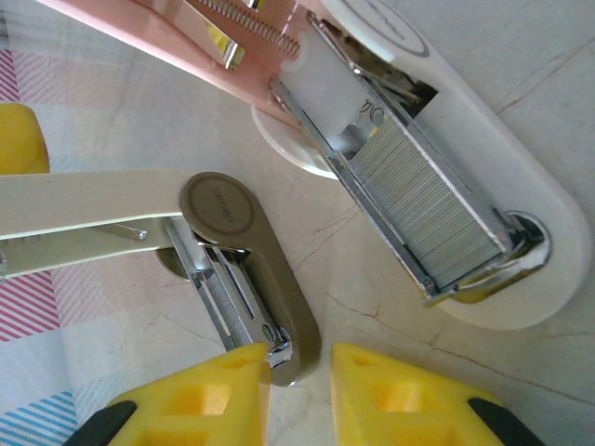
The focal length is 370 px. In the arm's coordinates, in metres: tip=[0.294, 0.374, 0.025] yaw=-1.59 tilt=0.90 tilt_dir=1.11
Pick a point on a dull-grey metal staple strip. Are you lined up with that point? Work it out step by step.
Dull-grey metal staple strip: at (418, 209)
Spot straight below the gripper: (322, 351)
Gap right in the image: about 0.035 m
Gap up in the image: about 0.041 m
Image right, in the arm's axes = (cos(yaw), sin(yaw)) = (cos(-1.59), sin(-1.59)) = (-0.019, -1.000)
Image up, in the arm's axes = (-sin(yaw), cos(yaw)) = (1.000, -0.019)
Move = gap right * image right + gap up * image up = 0.035 * (-0.019, -1.000) + 0.041 * (1.000, -0.019) = (0.040, -0.036) m
Goal = tip + move = (0.294, 0.374) + (0.040, -0.036) = (0.334, 0.338) m
Distance to move = sqrt(0.040^2 + (-0.036)^2) = 0.054 m
Lined up (within 0.02 m)? 0.054 >= 0.02, so no
